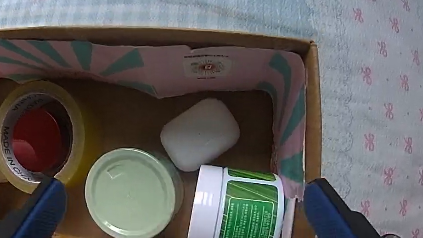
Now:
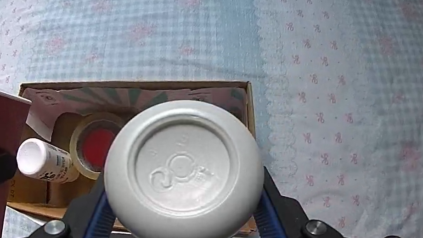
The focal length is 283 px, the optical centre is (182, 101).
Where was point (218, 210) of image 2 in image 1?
moved
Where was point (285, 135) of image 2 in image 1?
[339, 135]
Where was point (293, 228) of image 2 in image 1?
on the gripper
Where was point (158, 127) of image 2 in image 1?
moved
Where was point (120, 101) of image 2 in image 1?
[65, 63]
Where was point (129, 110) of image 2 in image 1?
[83, 78]
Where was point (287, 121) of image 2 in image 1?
[343, 112]
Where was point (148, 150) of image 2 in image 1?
moved
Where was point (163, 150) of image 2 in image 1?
moved
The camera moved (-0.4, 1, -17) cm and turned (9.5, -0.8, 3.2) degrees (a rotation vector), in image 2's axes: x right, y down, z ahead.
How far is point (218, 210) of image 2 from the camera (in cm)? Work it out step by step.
In image 1: it moved, so can't triangulate
Depth by eye ≈ 7.5 cm
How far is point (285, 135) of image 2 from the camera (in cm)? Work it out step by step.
In image 1: (339, 135)
Lens distortion: too large to triangulate
Depth by eye ≈ 37.8 cm
